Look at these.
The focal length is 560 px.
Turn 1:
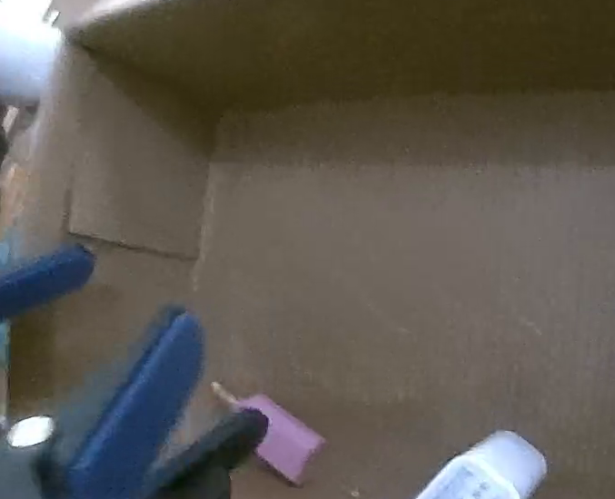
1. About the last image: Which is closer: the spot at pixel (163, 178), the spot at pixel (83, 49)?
spot at pixel (83, 49)
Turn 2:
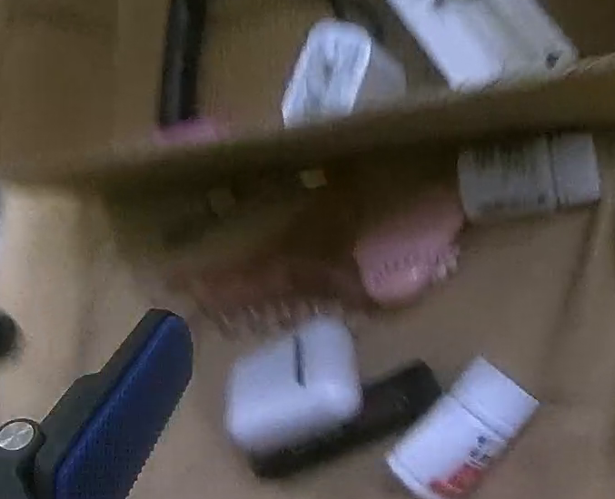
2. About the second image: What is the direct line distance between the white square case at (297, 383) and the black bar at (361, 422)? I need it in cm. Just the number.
2.7
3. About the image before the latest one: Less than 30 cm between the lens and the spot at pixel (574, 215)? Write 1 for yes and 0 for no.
1
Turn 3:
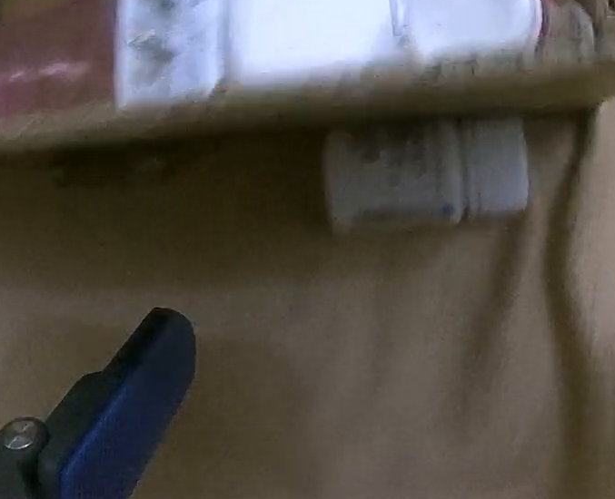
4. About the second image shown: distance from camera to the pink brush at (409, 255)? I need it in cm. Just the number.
19.4
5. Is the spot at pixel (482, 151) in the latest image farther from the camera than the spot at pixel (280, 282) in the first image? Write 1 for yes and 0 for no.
0
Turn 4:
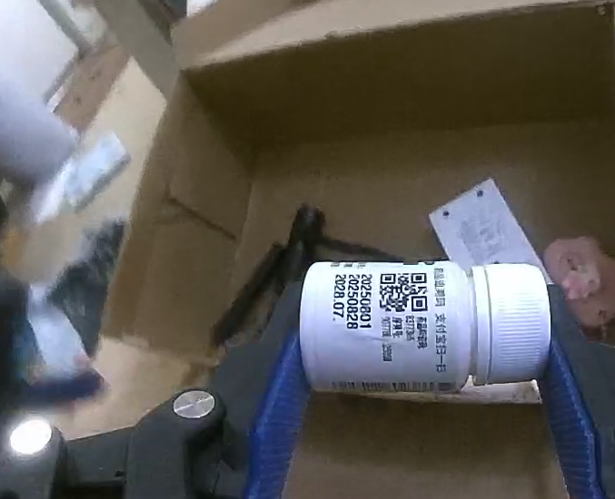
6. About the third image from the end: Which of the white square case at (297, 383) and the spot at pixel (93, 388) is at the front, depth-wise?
spot at pixel (93, 388)
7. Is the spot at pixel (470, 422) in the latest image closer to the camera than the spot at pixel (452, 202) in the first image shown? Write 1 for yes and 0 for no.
0
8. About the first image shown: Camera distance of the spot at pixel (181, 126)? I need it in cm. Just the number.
27.4
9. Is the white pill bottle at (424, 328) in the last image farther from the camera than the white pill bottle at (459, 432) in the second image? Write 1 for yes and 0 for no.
0
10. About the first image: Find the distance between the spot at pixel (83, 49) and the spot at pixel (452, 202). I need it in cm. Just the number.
17.2
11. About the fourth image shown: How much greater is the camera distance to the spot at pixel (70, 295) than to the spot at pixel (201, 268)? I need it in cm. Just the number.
97.2
